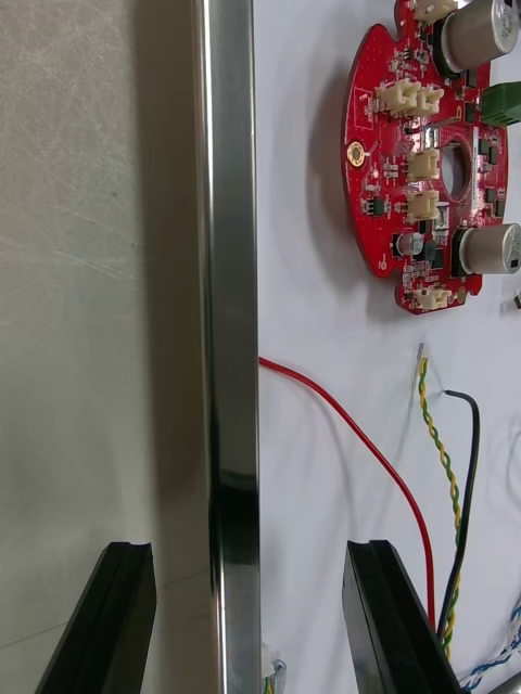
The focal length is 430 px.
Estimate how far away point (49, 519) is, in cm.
10.6
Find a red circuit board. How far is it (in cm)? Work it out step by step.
Pixel: (384, 141)
Edges: (424, 24), (424, 311)
Span in pixels = 311 - 24 = 287 px
Physical span ≈ 8.6 cm
Distance from the camera = focal length × physical span / span in pixels = 430 × 8.6 / 287 = 12.9 cm
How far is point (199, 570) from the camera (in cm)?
12.8
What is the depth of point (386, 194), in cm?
12.6
